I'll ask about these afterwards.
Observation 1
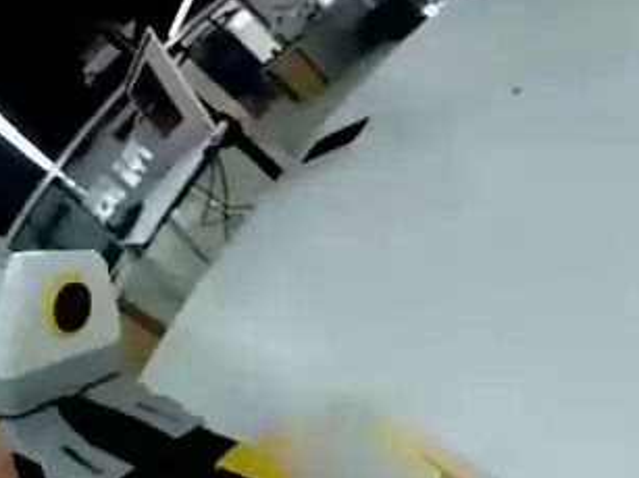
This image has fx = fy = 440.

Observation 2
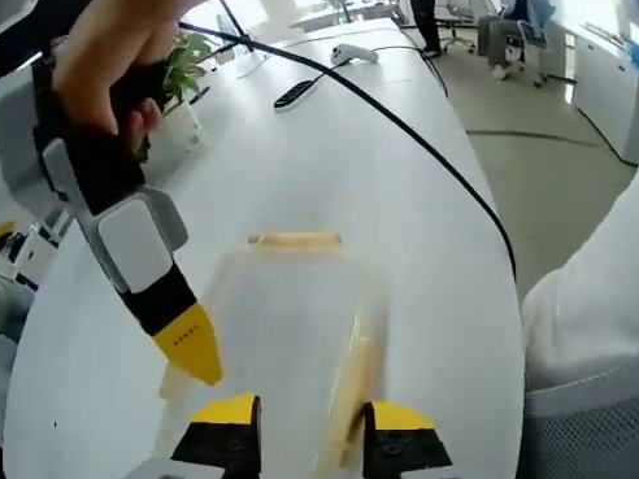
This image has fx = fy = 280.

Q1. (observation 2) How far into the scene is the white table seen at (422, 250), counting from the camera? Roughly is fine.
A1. Its depth is about 222 mm.

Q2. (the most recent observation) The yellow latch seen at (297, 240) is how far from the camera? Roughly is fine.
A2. Somewhere near 271 mm.

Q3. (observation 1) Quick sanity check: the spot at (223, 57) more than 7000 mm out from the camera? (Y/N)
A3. N

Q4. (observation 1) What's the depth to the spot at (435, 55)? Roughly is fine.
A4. That's 744 mm.

